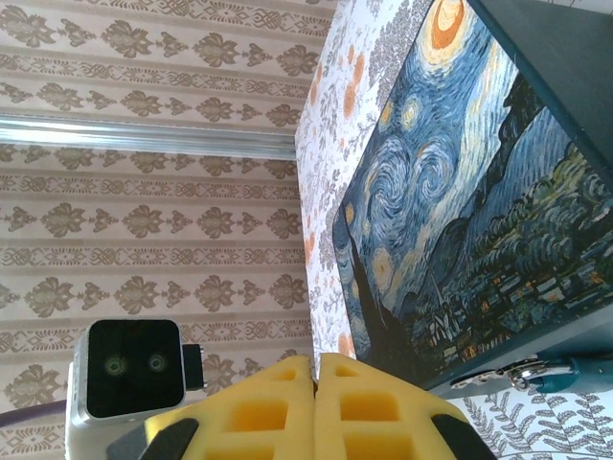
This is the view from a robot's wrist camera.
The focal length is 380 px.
When you look at this picture and think about how far things are from the camera, which would you say is nearer, point 1,267 or point 366,347?
[a] point 1,267 [b] point 366,347
[b] point 366,347
When you look at this picture and think about how far things are from the camera, which would you say is nearer, point 35,400 or point 467,130?
[a] point 35,400 [b] point 467,130
[b] point 467,130
When you look at this picture and think about how far things are from the camera, which would you say is nearer, point 459,161 or point 264,108?
[a] point 264,108 [b] point 459,161
[b] point 459,161
How far from point 1,267 is point 492,344?
[a] 767 mm [b] 542 mm [c] 1085 mm
[a] 767 mm
I want to know how far point 492,344 is from the camera.
[a] 57 mm [b] 115 mm [c] 233 mm
[b] 115 mm
